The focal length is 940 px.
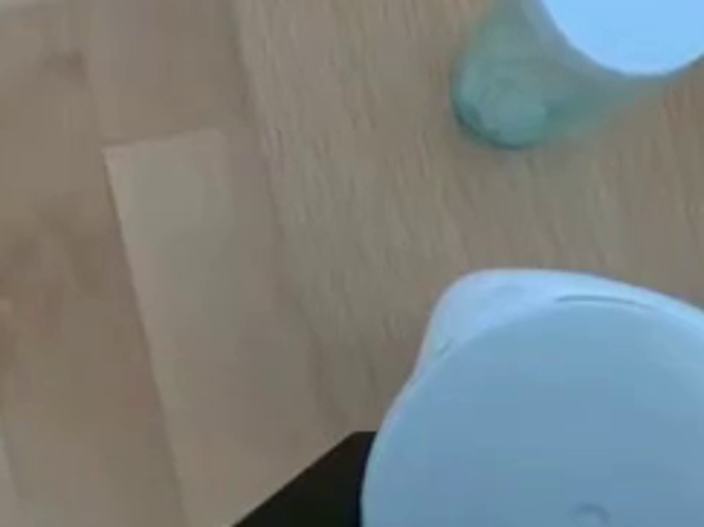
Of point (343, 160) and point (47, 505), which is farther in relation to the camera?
point (47, 505)

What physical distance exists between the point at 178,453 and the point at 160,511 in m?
0.019

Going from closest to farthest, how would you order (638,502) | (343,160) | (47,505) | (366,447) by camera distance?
(638,502) → (366,447) → (343,160) → (47,505)

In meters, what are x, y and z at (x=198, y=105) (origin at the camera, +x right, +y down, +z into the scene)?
(-0.048, -0.050, 0.314)

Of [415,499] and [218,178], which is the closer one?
[415,499]

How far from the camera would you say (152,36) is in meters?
0.315

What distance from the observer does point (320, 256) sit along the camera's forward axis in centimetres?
16.8

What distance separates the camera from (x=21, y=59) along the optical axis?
12.24 inches

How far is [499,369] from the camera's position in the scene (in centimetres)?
8.1

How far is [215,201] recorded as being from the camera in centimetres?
31.3

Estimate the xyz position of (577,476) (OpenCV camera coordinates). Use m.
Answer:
(0.019, 0.018, 0.078)

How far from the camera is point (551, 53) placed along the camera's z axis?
4.51 inches

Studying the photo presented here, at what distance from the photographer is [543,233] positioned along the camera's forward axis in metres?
0.171

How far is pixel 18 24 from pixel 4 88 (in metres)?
0.020

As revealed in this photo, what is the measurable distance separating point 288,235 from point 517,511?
0.096 meters

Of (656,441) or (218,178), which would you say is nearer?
(656,441)

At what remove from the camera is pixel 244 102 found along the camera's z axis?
0.170 m

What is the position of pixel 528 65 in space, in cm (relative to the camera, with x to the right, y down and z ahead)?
(2.4, -2.7, 12.8)

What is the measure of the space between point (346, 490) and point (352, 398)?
77 mm

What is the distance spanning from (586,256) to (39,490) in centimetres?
20.4

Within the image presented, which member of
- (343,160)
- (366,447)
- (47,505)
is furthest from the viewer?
(47,505)

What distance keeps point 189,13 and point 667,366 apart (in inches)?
10.44

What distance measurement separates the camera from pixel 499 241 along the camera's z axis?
0.171m
